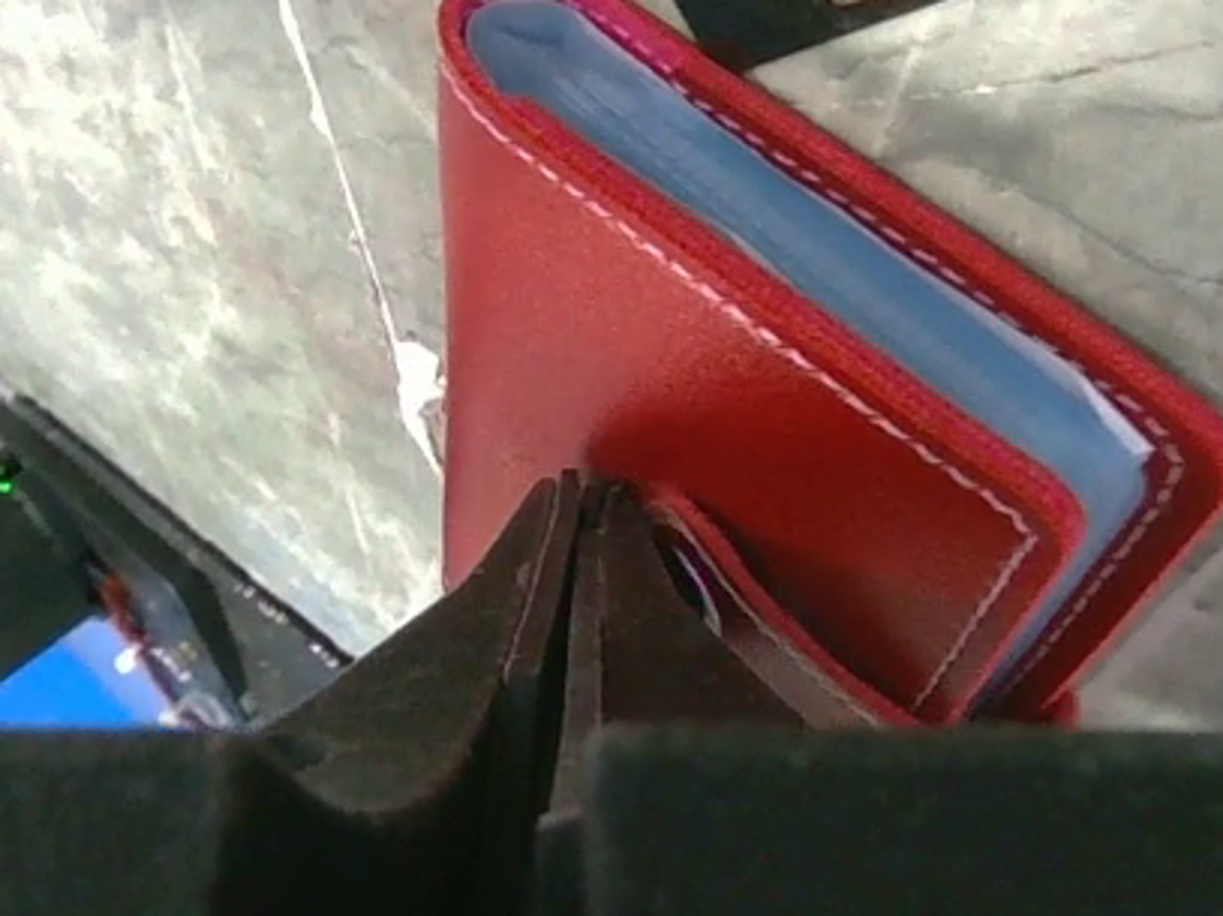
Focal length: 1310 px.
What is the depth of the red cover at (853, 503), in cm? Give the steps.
Actual size ≈ 7.3 cm
Endpoints: (446, 229), (1086, 660)
Size in pixels = √((1086 - 446)² + (660 - 229)²) = 772 px
Distance from the camera = focal length · actual size / size in pixels = 1310 · 7.3 / 772 = 12.4 cm
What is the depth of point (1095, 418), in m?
0.101
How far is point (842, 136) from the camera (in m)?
0.111
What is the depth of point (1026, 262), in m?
0.105
